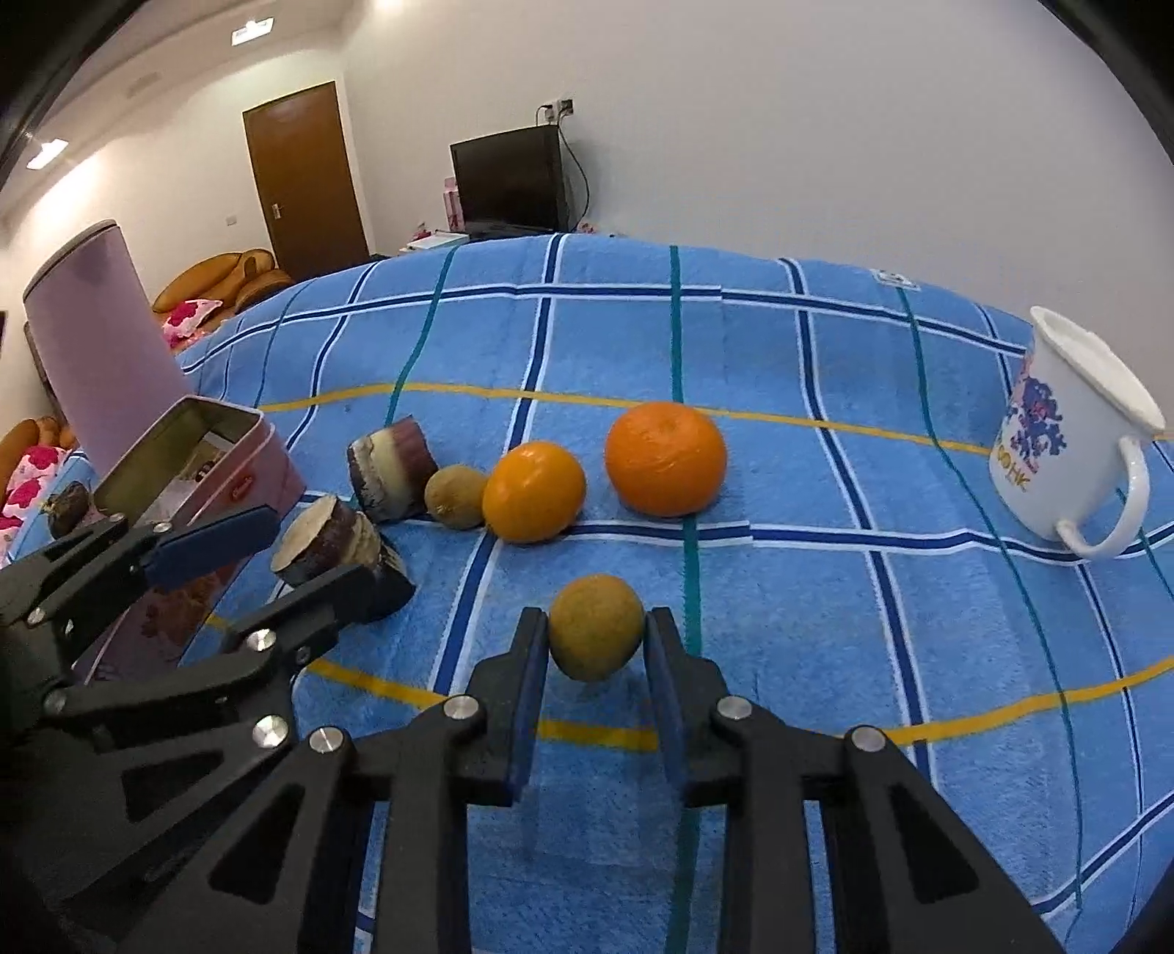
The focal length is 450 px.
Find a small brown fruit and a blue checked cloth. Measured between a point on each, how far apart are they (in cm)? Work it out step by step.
Small brown fruit: at (596, 624), depth ≈ 10.8 cm
Blue checked cloth: at (808, 588), depth ≈ 14.5 cm
Difference across the image ≈ 7.5 cm
Depth difference = 14.5 - 10.8 = 3.7 cm
Distance = √(difference across the image² + depth difference²) = √(7.5² + 3.7²) = 8.4 cm
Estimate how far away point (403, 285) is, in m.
0.271
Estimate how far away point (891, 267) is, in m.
0.809
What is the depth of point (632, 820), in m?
0.100
